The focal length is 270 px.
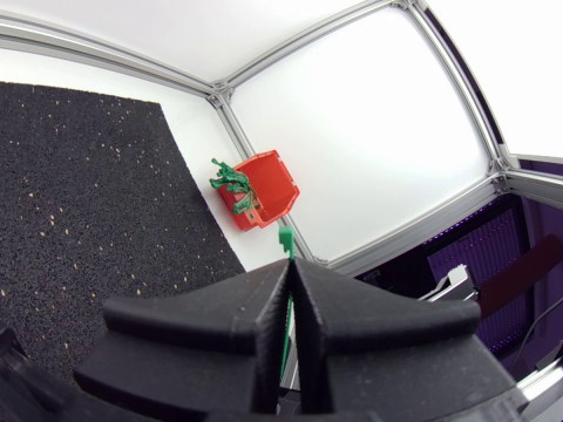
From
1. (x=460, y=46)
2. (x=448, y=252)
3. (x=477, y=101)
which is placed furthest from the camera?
(x=448, y=252)

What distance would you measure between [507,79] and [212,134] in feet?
2.819

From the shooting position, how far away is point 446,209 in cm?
74.4

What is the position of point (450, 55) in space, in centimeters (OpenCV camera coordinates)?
(55.3, -49.8, 62.7)

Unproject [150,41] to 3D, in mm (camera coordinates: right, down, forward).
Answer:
(-289, -359, 439)

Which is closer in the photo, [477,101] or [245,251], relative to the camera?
[245,251]

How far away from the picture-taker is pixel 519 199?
6.647ft

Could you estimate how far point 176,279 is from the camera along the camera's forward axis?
13.59 inches

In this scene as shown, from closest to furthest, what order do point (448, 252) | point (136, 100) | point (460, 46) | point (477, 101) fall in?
1. point (136, 100)
2. point (460, 46)
3. point (477, 101)
4. point (448, 252)

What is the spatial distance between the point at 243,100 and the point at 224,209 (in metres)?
0.444

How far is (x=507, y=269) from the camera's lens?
1868mm

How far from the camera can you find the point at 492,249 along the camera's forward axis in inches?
87.59

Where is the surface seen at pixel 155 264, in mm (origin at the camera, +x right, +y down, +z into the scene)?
(-168, 73, 323)

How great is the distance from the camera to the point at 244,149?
2.790 feet

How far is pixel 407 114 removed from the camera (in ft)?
2.405

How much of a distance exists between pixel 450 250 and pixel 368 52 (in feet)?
7.792

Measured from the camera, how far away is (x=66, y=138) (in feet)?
0.813

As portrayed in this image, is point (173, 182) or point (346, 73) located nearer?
point (173, 182)

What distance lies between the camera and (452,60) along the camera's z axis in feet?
2.078

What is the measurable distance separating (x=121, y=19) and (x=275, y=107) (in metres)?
0.568

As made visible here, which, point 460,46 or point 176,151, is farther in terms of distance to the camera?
point 460,46

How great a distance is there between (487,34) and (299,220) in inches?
32.70

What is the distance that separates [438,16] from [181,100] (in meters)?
0.824
